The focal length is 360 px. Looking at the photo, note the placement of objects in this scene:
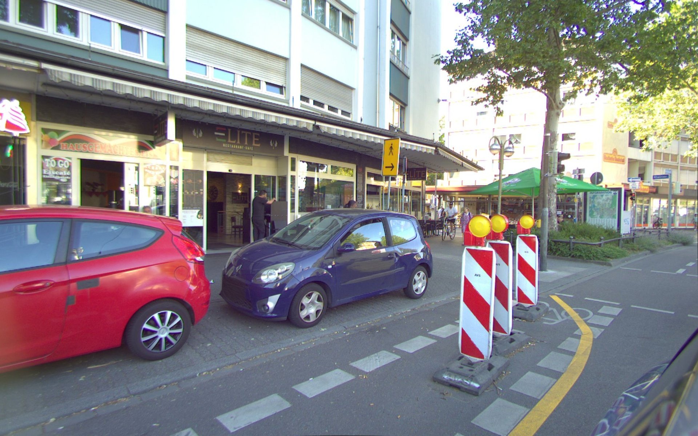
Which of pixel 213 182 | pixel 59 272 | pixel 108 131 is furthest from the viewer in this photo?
pixel 213 182

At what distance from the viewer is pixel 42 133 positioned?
731 centimetres

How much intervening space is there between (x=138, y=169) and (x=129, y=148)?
488 millimetres

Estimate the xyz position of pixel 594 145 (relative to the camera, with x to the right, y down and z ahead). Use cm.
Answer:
(2032, -535, 2934)

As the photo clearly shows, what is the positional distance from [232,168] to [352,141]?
13.5 feet

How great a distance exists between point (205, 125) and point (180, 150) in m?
0.93

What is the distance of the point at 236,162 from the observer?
10.9m

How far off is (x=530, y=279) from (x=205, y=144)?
8.48m

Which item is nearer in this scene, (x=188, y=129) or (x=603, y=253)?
(x=188, y=129)

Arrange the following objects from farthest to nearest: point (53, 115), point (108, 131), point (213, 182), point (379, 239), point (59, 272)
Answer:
point (213, 182) → point (108, 131) → point (53, 115) → point (379, 239) → point (59, 272)

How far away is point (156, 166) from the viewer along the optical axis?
8.69 meters

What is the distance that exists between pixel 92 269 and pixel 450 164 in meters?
18.3

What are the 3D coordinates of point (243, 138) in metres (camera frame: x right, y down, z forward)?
(-2.84, -2.06, 10.19)

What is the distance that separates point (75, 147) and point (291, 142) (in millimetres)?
5499

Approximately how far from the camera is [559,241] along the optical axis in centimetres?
1146

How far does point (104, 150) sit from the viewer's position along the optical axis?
8.05 metres

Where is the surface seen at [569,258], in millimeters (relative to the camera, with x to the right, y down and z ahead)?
(6784, 1301, 10855)

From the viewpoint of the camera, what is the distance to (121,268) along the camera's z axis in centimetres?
332

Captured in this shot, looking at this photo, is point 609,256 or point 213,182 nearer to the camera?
point 609,256

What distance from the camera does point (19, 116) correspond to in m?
7.00

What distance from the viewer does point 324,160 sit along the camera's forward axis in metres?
12.5

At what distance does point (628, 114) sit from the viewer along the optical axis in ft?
86.0

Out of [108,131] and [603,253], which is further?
[603,253]
